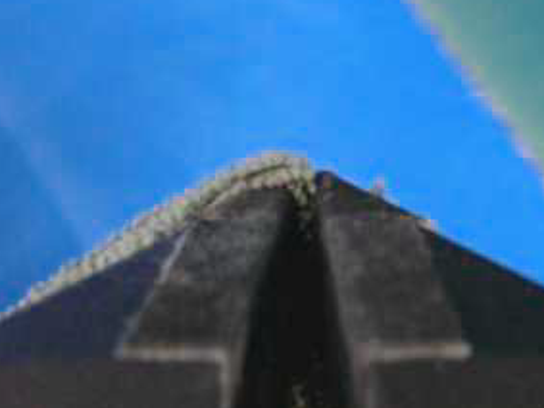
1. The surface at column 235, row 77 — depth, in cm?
39.8cm
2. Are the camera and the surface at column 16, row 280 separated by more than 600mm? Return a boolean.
False
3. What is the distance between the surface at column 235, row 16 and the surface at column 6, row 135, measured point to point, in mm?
83mm
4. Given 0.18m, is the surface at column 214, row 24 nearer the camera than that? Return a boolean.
False
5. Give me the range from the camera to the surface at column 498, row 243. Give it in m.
0.398m
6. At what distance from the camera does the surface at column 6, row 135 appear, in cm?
37.6cm
